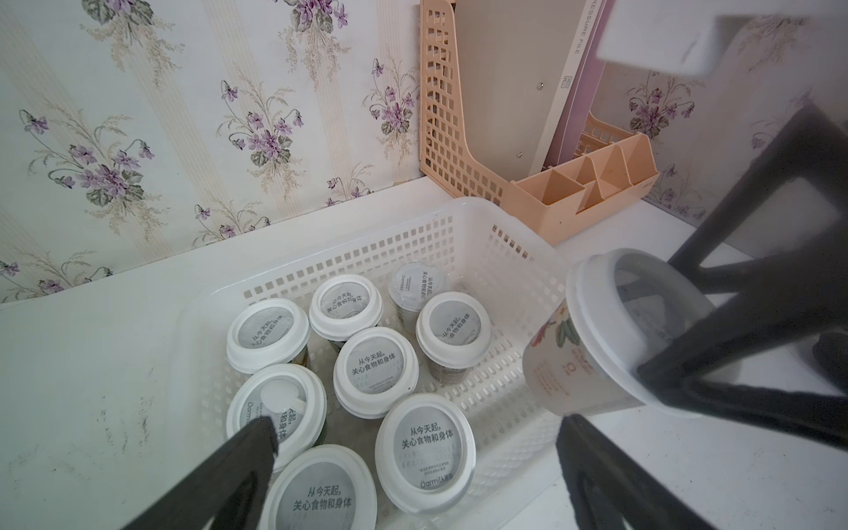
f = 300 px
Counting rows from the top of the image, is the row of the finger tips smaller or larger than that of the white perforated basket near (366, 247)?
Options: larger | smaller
larger
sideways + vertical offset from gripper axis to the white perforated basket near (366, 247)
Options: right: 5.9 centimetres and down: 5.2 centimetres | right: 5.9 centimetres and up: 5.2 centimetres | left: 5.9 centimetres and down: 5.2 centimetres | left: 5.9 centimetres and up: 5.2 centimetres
left: 5.9 centimetres and down: 5.2 centimetres
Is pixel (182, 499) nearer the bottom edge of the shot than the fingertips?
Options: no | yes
yes
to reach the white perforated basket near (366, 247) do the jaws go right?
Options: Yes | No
No
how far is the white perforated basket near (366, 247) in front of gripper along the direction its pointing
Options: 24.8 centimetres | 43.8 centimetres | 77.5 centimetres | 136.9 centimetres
24.8 centimetres
